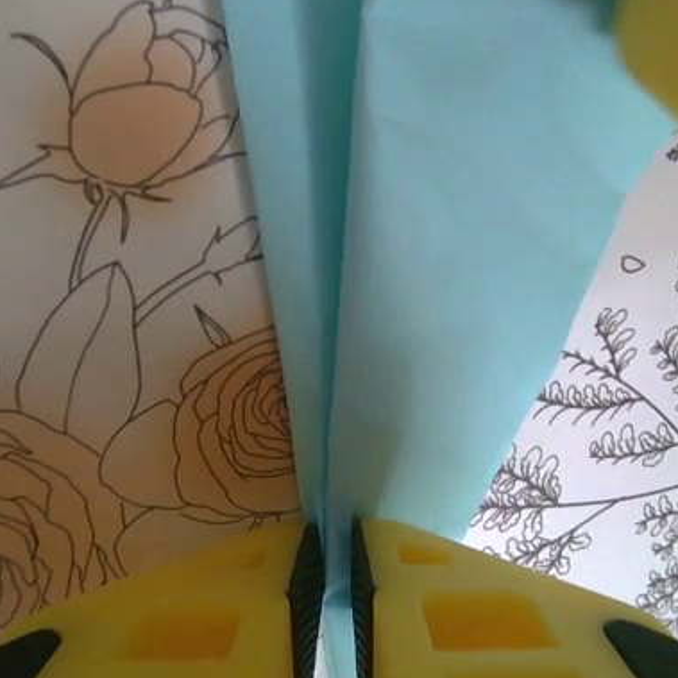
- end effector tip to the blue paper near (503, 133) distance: 5.8 cm
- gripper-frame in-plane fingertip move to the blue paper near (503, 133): right: 1.9 cm / up: 5.4 cm
